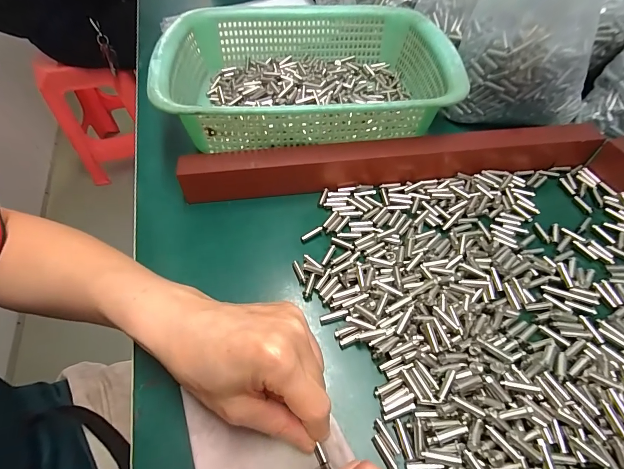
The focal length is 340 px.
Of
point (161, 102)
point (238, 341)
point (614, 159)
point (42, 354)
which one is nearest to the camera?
point (238, 341)

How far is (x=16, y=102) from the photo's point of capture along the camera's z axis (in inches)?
46.74

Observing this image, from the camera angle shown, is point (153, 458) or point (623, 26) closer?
point (153, 458)

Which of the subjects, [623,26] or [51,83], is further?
[51,83]

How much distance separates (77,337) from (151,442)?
31.2 cm

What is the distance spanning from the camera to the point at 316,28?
1.412 ft

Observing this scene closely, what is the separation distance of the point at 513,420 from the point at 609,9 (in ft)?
1.37

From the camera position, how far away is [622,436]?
0.20 meters

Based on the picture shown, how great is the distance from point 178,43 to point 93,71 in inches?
38.82

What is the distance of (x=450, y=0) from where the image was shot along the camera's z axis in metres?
0.40

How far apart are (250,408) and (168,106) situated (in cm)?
24.0

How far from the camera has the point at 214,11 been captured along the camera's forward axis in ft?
1.35

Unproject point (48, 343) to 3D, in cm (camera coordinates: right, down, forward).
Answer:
(-32.9, 13.6, 42.1)

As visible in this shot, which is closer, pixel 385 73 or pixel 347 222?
pixel 347 222

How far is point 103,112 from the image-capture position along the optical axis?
1.49 metres

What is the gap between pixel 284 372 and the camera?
0.17 metres

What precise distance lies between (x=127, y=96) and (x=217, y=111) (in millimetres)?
1165

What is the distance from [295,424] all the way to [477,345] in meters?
0.13

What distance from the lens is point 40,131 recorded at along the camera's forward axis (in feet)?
4.12

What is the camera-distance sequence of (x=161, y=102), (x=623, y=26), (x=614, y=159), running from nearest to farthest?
(x=161, y=102) < (x=614, y=159) < (x=623, y=26)

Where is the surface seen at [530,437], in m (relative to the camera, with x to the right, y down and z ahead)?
(0.127, 0.118, 0.196)

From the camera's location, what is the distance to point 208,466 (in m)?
0.19

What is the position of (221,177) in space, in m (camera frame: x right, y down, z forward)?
(-0.081, -0.051, 0.301)
